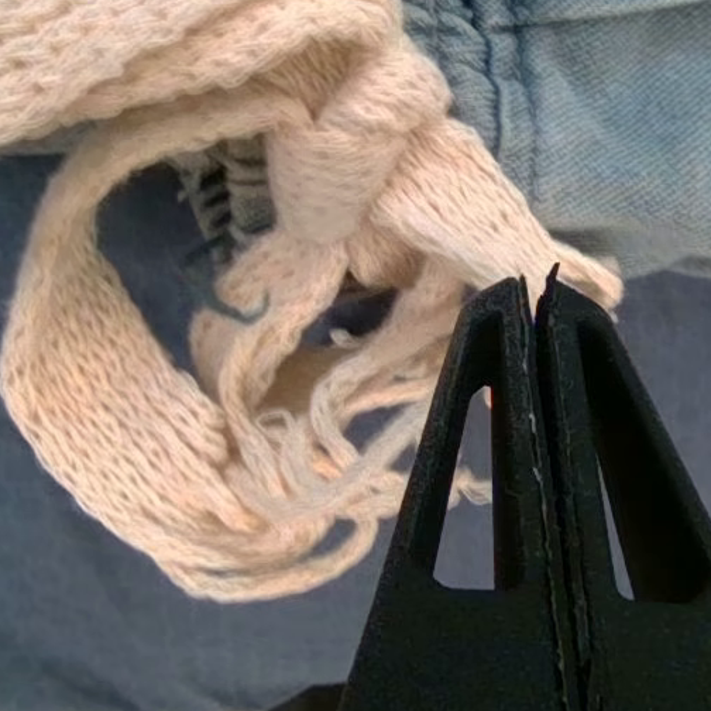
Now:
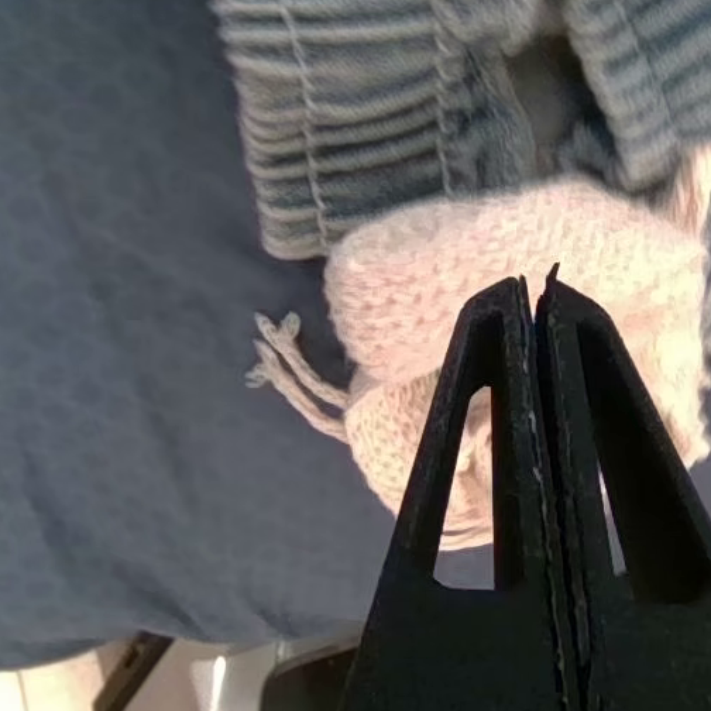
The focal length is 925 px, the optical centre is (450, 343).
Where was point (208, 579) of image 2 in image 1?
[146, 672]
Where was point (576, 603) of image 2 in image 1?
on the gripper
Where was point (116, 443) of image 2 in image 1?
[30, 543]
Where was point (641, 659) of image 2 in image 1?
on the gripper
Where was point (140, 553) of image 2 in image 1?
[67, 653]
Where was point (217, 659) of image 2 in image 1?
hidden
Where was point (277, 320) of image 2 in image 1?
hidden
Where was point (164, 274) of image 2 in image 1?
hidden
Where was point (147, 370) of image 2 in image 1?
hidden
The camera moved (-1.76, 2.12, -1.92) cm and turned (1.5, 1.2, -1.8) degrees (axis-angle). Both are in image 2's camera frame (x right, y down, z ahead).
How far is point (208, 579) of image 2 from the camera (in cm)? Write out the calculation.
Same point in image 1: (146, 672)
Lens distortion: small
Corrected for the turn = (146, 672) rotated by (-1.5, -1.2, 1.8) degrees = (111, 692)
Parallax in y = 692 - 579 = 113 px
Pixels from centre = 692 - 343 = 349 px
Depth = (focal length × move down - pixels from centre × move ahead) / parallax = (925 × 2.12 - 349 × (-1.92)) / 113 = (1961 - (-670.08)) / 113 = 2631.08 / 113 = 23.3 cm
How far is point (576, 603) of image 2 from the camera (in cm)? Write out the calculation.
Same point in image 1: it moves with the camera, so can't triangulate
Estimated depth ≈ 8.2 cm
